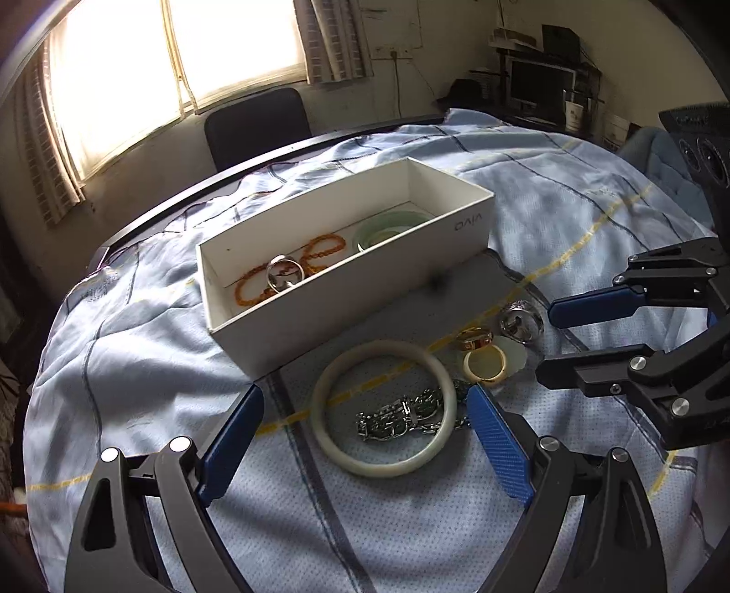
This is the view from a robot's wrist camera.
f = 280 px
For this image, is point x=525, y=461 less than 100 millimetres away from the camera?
yes
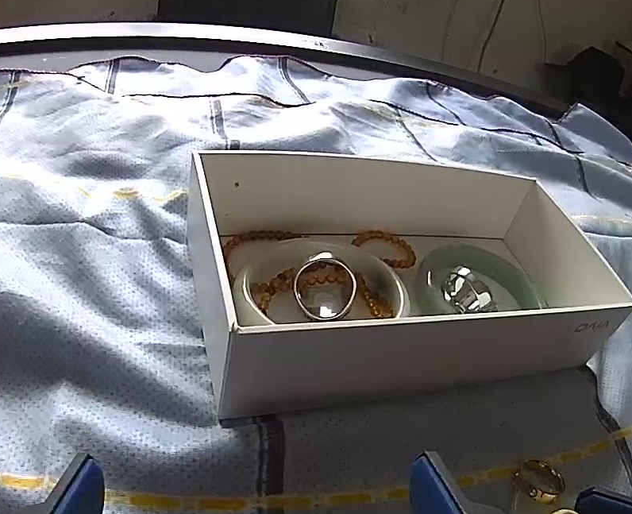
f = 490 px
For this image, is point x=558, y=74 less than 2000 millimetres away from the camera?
yes
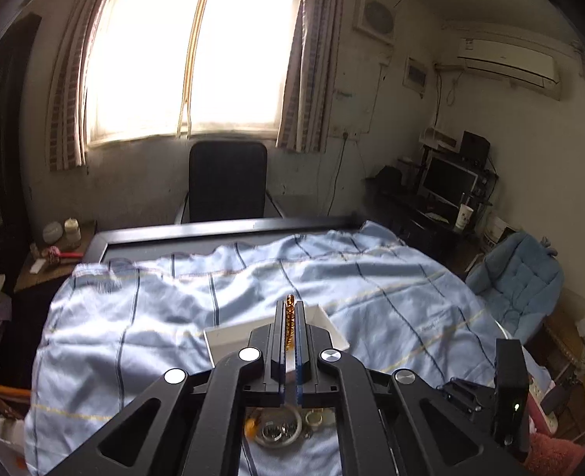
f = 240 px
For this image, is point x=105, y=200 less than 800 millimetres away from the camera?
no
